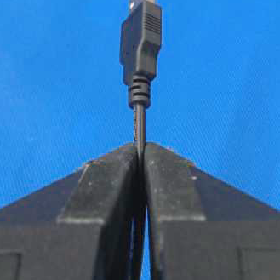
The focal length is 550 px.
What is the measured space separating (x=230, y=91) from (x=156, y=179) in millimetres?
166

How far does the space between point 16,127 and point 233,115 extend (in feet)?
0.336

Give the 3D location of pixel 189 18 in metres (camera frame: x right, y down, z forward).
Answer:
(0.026, -0.064, 0.291)

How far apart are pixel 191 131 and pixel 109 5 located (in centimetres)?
8.3

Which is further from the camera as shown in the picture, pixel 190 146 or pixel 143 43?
pixel 190 146

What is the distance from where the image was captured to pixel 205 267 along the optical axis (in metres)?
0.081

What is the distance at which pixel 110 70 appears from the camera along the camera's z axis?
0.271m

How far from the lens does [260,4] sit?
0.301 meters

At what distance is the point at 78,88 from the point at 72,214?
168 mm

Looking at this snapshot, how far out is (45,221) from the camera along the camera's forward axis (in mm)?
98

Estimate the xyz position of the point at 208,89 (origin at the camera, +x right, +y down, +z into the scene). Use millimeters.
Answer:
(34, -25, 272)

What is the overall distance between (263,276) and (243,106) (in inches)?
7.74

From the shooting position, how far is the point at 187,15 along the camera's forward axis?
0.292 metres

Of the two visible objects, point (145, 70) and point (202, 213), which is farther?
point (145, 70)

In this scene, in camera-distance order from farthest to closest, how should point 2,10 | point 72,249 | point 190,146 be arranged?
point 2,10 → point 190,146 → point 72,249

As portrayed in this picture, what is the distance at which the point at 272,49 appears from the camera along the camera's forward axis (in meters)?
0.288

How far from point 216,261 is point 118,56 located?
0.203 meters

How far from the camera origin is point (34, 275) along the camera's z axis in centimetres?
8.1

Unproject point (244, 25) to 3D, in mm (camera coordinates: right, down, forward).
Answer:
(56, -61, 293)

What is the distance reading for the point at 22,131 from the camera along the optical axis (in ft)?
0.824

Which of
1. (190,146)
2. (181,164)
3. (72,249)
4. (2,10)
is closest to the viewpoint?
(72,249)

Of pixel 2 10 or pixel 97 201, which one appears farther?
pixel 2 10

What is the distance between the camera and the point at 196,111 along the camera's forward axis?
0.265m
